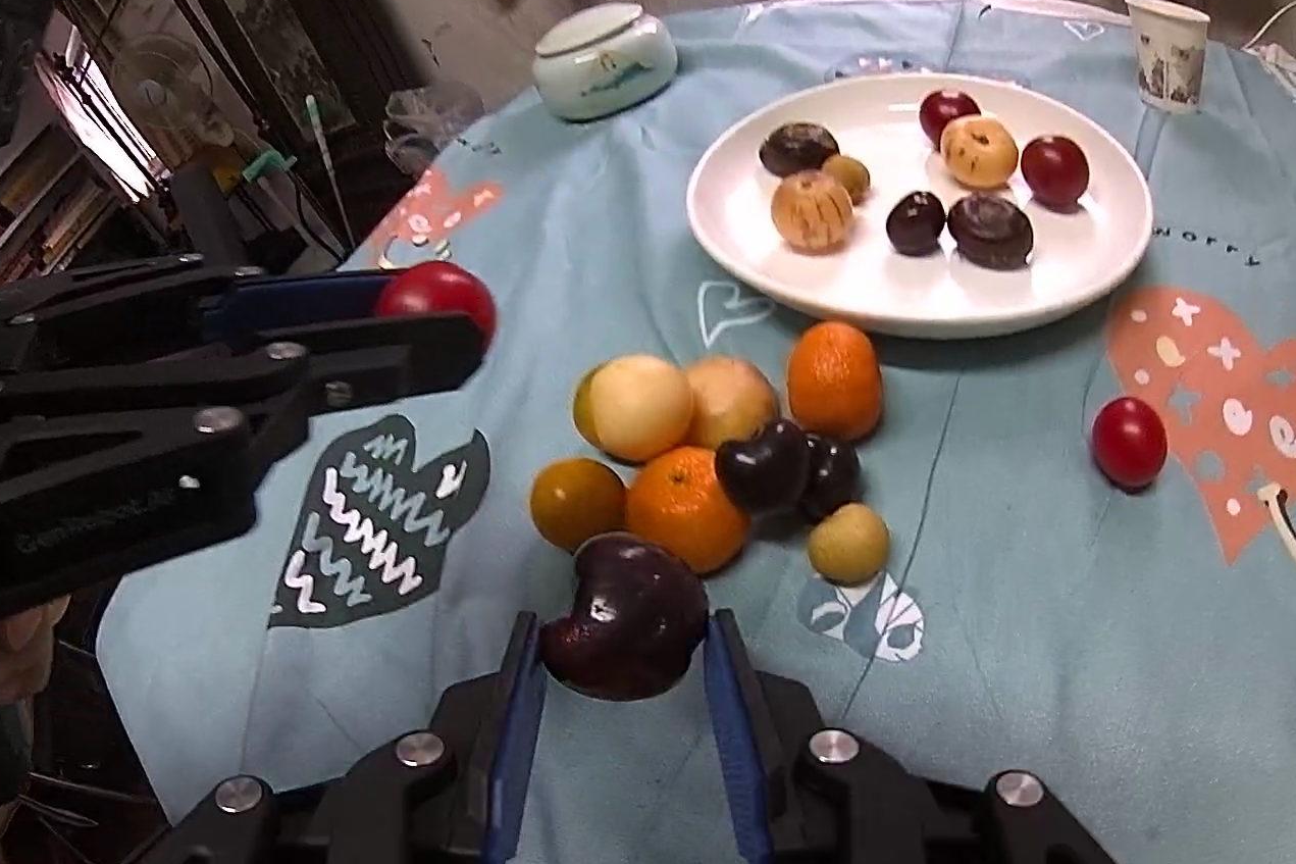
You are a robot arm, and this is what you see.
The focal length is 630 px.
Q: Is the white oval plate at column 1087, row 254 or is the small yellow fruit at column 849, row 544 the farther one from the camera?
A: the white oval plate
Q: Estimate the small yellow fruit at column 849, row 544's real width, not how big it looks in the image.
A: 1.1 in
